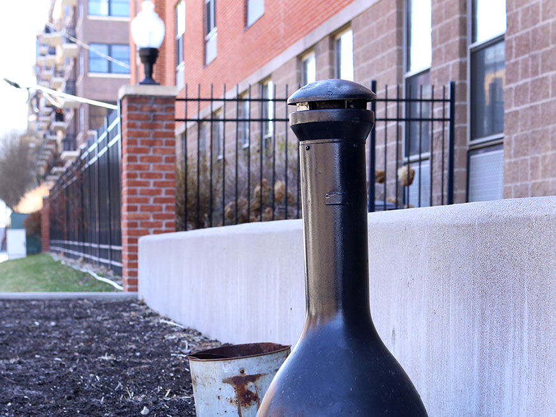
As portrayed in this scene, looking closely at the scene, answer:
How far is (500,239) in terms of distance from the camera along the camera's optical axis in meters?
2.25

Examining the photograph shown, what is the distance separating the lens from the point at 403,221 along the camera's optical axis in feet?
9.63

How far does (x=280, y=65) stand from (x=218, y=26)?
4700 millimetres

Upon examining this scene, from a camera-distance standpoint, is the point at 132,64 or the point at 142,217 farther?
the point at 132,64

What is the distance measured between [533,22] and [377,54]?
333 centimetres

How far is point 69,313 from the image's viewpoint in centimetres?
766

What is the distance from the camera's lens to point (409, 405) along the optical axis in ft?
6.35

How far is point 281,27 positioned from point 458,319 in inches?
459

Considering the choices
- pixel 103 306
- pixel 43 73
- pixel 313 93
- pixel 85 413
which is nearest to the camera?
pixel 313 93

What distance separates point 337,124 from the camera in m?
2.03

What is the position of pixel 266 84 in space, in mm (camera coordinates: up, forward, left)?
(2473, 14562, 229)

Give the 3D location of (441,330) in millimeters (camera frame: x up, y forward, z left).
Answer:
(-427, 2571, -572)

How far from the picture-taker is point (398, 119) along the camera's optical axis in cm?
685

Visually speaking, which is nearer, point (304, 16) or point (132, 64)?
point (304, 16)

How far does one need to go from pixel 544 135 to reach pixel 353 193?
500 cm

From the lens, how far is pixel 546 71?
6544 millimetres

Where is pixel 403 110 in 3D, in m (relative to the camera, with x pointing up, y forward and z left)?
(1.25, 9.35, -1.60)

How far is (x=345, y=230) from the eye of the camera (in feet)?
6.66

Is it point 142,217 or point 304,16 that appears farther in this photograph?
point 304,16

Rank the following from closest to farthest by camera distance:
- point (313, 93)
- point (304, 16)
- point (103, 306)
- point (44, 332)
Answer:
point (313, 93) → point (44, 332) → point (103, 306) → point (304, 16)

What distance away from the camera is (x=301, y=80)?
41.9 feet

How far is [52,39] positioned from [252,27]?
1514 inches

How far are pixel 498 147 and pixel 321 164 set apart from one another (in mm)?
5892
